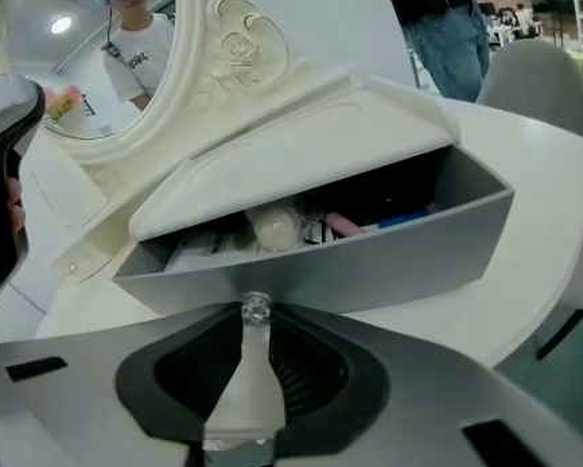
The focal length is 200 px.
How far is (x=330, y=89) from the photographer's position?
0.804 feet

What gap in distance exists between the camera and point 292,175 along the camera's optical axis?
0.11 m

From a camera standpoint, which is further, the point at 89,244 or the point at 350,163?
the point at 89,244

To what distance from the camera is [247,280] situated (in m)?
0.11

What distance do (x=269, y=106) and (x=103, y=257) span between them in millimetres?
440

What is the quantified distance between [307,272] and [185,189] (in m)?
0.15

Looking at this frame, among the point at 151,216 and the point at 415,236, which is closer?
the point at 415,236

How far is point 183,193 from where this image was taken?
0.566 feet

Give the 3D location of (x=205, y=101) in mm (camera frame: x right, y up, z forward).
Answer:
(-155, 243, 306)

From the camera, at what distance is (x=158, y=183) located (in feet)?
0.93

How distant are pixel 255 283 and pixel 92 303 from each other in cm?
38.2

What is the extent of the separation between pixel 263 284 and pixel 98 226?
0.39 metres

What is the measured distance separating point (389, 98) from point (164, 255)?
24.5 cm

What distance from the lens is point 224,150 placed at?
0.710 feet

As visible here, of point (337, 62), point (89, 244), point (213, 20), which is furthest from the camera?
point (337, 62)

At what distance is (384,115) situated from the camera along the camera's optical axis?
0.12 metres

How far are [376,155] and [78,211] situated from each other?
19.10 inches

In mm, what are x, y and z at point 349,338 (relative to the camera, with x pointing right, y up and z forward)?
(23, -41, 76)

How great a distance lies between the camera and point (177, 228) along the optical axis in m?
0.14

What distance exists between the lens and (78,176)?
0.26m

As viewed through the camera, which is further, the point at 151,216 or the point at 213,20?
the point at 213,20

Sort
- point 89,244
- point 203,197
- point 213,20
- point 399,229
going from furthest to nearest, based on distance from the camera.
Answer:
point 89,244 > point 213,20 > point 203,197 > point 399,229

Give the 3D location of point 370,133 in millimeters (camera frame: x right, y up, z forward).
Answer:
(49, 58, 111)
